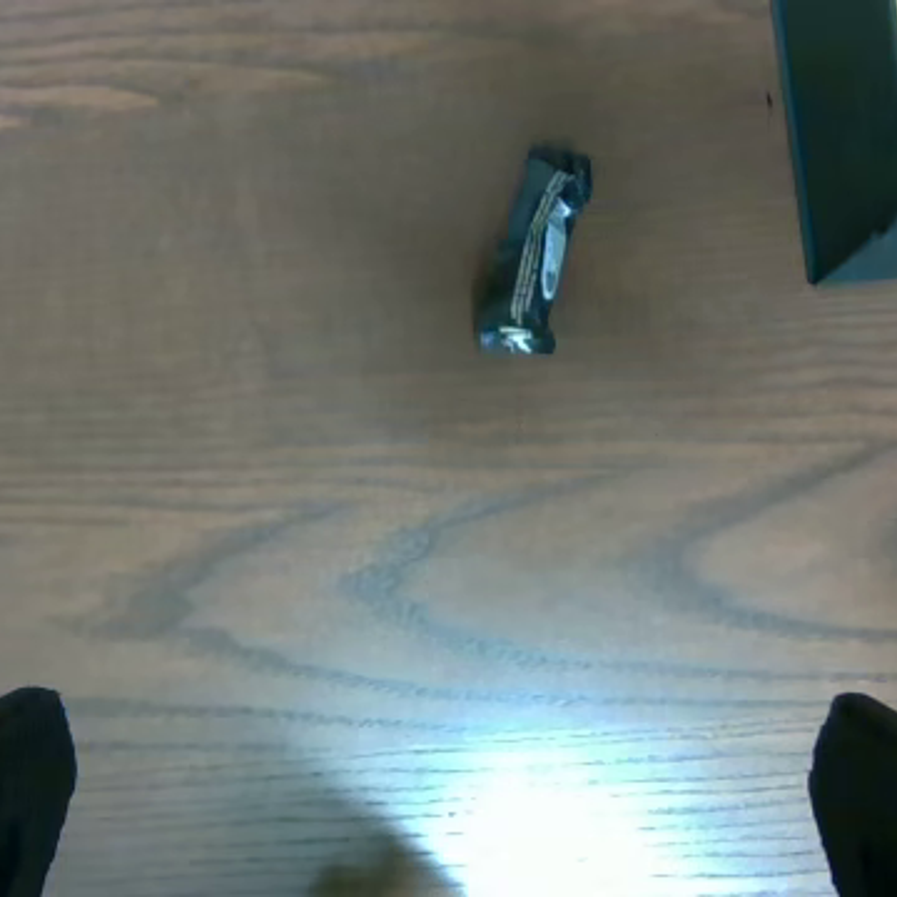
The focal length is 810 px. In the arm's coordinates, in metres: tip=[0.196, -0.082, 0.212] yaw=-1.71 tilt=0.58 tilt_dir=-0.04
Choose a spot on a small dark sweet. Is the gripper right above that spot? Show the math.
Small dark sweet: pixel (554, 195)
Where the gripper would land: (469, 602)
Offset right in the picture ≈ 0.032 m
Offset up in the picture ≈ 0.154 m
Picture right, in the arm's axes = (cos(yaw), sin(yaw)) = (cos(-1.71), sin(-1.71)) = (-0.139, -0.990)
Picture up, in the arm's axes = (-sin(yaw), cos(yaw)) = (0.990, -0.139)
Move = offset right × picture right + offset up × picture up = 0.032 × (-0.139, -0.990) + 0.154 × (0.990, -0.139) = (0.148, -0.053) m
New position = tip + move = (0.196, -0.082) + (0.148, -0.053) = (0.344, -0.135) m
Length of the move = √(0.148² + (-0.053)²) = 0.157 m
Lined up (within 0.02 m)? 0.157 ≥ 0.02, so no
